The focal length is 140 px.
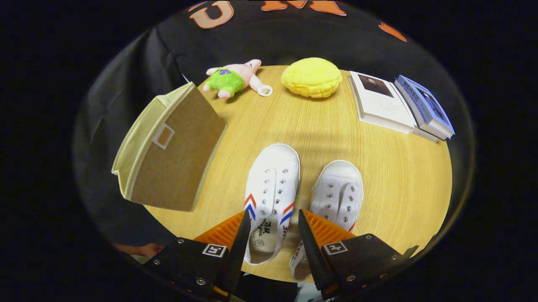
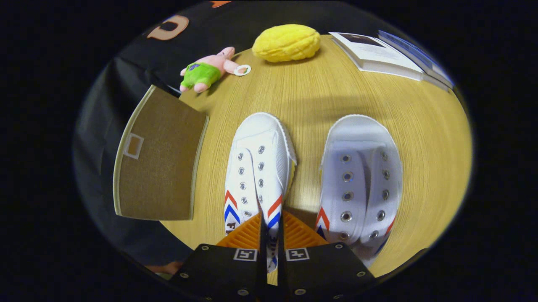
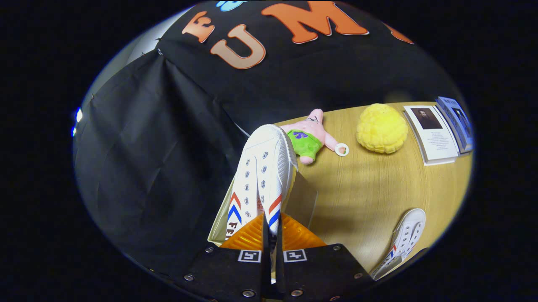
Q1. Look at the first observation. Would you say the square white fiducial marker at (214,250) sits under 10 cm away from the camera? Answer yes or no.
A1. yes

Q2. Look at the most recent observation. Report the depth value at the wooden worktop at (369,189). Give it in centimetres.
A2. About 28.7 cm.

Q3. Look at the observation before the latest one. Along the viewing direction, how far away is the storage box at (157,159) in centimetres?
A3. About 17.1 cm.

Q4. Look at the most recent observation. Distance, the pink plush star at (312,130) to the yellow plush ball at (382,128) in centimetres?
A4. 22.0 cm or so.

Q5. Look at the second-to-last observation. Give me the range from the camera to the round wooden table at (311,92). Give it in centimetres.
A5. I'd say 19.8 cm.

